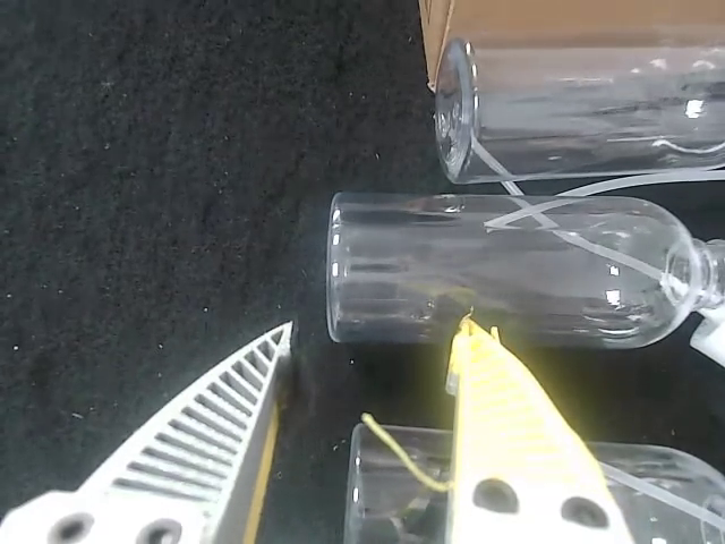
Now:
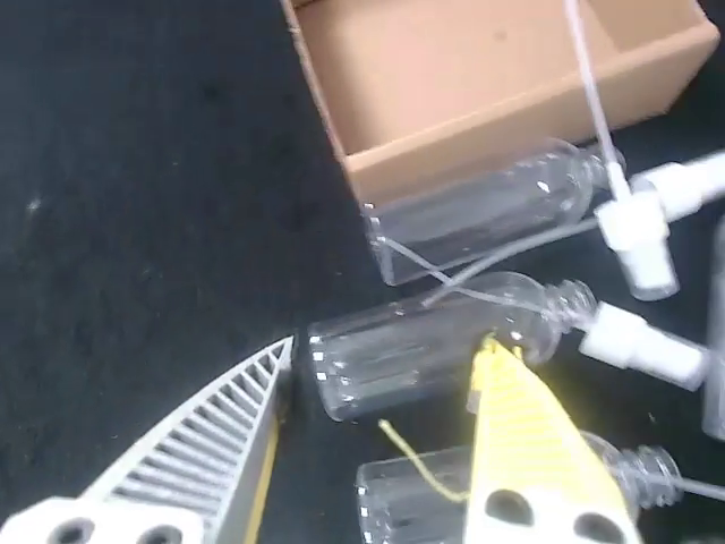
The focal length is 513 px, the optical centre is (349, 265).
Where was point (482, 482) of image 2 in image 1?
on the gripper
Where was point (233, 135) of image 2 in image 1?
out of view
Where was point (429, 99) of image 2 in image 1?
out of view
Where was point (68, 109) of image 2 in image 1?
out of view
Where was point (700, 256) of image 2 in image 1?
out of view
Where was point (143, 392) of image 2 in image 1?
[57, 256]
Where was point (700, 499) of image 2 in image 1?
out of view
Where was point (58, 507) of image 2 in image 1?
on the gripper
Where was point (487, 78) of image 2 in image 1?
out of view
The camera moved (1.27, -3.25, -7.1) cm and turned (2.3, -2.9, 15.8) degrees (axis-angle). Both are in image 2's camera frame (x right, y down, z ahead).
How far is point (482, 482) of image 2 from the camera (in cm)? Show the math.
Match in image 1: it moves with the camera, so can't triangulate
Depth by eye ≈ 8.2 cm
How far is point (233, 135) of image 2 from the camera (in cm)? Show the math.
Match in image 1: out of view, so can't triangulate
Depth by eye ≈ 29.9 cm
